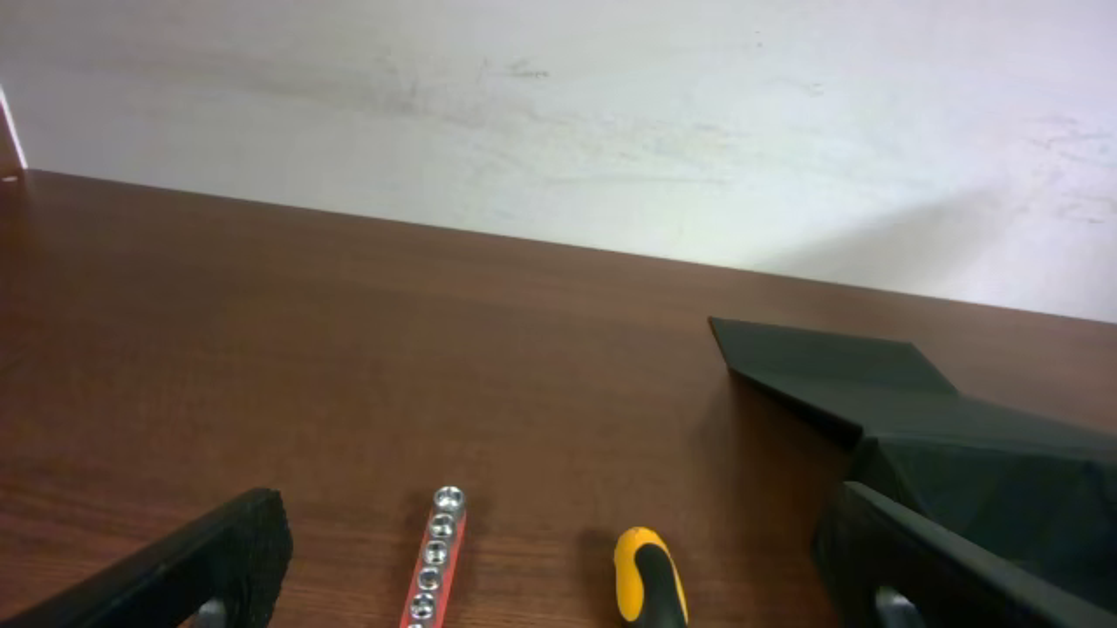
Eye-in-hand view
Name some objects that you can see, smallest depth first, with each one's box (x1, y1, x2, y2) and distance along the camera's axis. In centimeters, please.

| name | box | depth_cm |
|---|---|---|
| yellow black screwdriver | [614, 527, 688, 628] | 24.0 |
| red socket set | [400, 487, 466, 628] | 26.3 |

